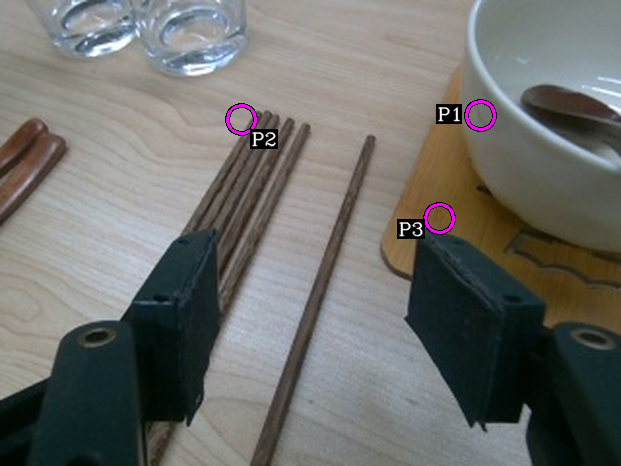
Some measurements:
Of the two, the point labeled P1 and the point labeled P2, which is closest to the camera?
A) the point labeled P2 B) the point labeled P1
B
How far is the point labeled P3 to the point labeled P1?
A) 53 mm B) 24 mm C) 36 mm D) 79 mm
A
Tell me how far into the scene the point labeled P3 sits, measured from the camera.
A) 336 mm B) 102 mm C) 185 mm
C
